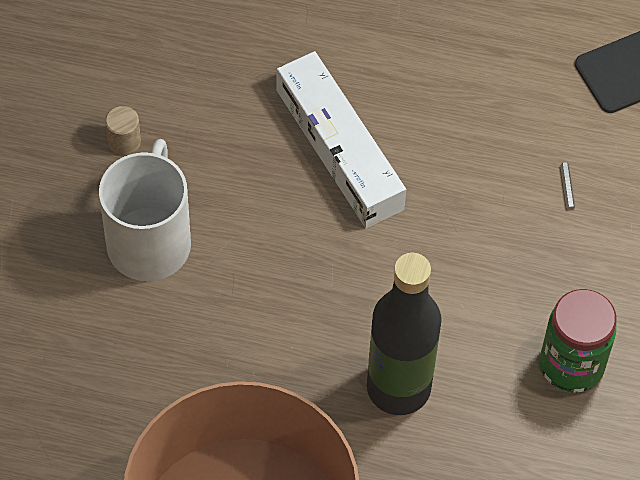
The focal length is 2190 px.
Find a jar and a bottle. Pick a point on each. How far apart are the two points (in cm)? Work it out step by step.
Jar: at (578, 340), depth ≈ 193.8 cm
Bottle: at (404, 340), depth ≈ 188.3 cm
Difference in the image plane ≈ 15.6 cm
Depth difference = 193.8 - 188.3 = 5.5 cm
Total distance = √(difference in the image plane² + depth difference²) = √(15.6² + 5.5²) = 16.5 cm
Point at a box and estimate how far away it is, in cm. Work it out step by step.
Pixel: (341, 139)
Edges: (291, 62), (390, 216)
Size in pixels = √((390 - 291)² + (216 - 62)²) = 183 px
Physical size ≈ 18.4 cm
Depth = focal length × physical size / size in pixels = 2190 × 18.4 / 183 = 220.2 cm
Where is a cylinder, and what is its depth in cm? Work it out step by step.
Pixel: (123, 130)
Edges: (107, 132), (139, 128)
Size in pixels = √((139 - 107)² + (132 - 128)²) = 32 px
Physical size ≈ 3.1 cm
Depth = focal length × physical size / size in pixels = 2190 × 3.1 / 32 = 212.2 cm
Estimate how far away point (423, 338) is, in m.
1.89
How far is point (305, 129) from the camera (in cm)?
214.3
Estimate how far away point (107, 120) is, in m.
2.11
